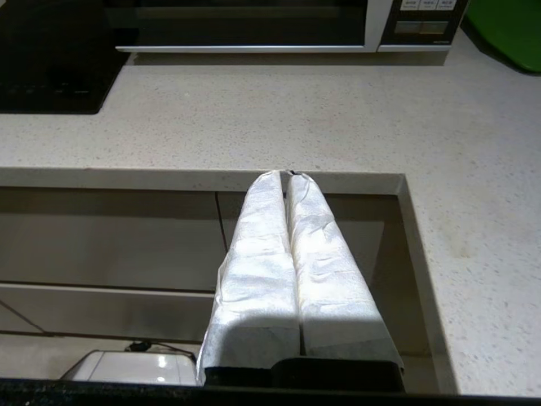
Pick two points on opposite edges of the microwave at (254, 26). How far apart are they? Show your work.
Real span ≈ 47.8 cm
Edge pixels: (110, 26), (457, 26)
Span in the image = 457 - 110 = 347 px
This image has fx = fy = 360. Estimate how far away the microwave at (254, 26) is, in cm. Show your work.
Depth = focal length · real span / span in the image = 360 · 47.8 / 347 = 49.6 cm
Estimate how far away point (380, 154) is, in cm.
42.1
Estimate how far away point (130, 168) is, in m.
0.430
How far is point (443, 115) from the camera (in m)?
0.456
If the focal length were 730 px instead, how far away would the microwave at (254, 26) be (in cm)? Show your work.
Depth = focal length · real span / span in the image = 730 · 47.8 / 347 = 100.6 cm
